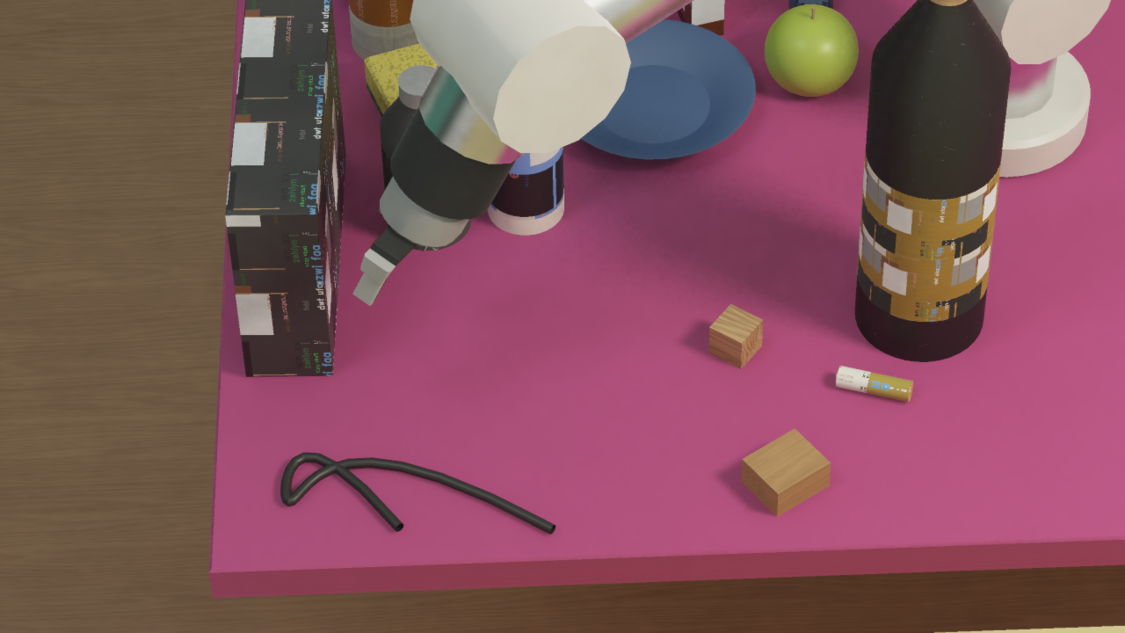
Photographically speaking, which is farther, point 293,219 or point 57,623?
point 57,623

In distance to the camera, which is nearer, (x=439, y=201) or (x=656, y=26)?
(x=439, y=201)

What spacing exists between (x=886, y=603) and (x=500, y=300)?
3.346 ft

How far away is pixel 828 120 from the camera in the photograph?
2.44 m

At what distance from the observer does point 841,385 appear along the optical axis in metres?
2.26

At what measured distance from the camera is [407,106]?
228.9 centimetres

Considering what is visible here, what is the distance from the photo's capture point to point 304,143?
87.13 inches

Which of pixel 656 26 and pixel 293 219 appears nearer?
pixel 293 219

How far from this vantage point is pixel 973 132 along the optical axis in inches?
83.93

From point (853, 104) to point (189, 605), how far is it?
1.07 meters

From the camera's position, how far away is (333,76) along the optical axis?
91.39 inches

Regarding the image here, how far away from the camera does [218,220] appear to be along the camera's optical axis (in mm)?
3609

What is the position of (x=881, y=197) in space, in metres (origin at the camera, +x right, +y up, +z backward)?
(0.206, 0.077, -2.193)

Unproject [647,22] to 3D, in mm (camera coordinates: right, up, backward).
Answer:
(52, 181, -2084)

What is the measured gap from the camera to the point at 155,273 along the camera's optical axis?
3556mm

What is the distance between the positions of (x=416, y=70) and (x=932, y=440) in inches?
16.81

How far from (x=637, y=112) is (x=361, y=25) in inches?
8.36

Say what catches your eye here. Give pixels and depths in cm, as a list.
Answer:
- battery (874, 383): 225.5 cm
- cube (736, 336): 226.8 cm
